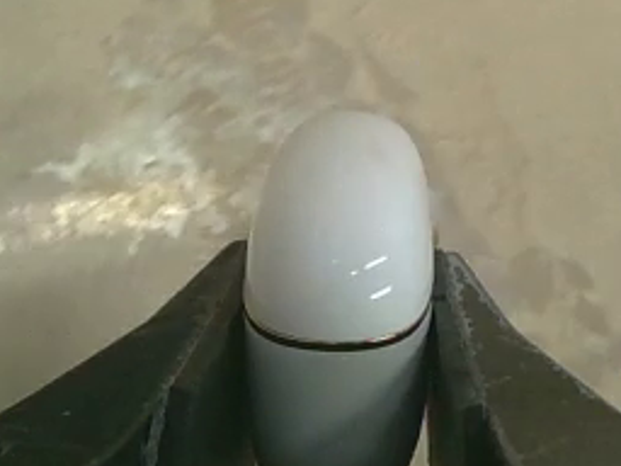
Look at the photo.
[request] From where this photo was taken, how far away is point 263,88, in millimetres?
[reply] Its depth is about 231 mm.
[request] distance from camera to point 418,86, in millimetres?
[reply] Its depth is about 258 mm.
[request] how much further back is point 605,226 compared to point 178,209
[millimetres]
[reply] Point 605,226 is farther by 73 mm.
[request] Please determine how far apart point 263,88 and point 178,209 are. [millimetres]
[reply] approx 39 mm
